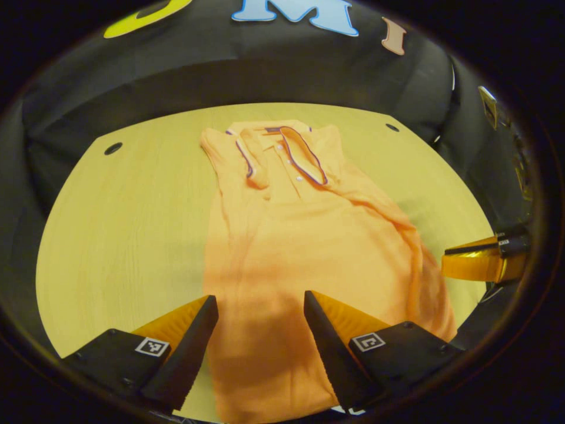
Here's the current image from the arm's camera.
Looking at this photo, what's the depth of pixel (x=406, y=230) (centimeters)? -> ~23.1 cm.
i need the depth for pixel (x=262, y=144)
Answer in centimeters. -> ~34.2 cm.
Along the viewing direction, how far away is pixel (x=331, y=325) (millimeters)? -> ~92 mm.
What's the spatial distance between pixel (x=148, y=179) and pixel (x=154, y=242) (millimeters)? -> ~150 mm.
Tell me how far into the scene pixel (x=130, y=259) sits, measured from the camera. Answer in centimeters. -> ~17.3 cm.
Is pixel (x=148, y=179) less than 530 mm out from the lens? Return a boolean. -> True
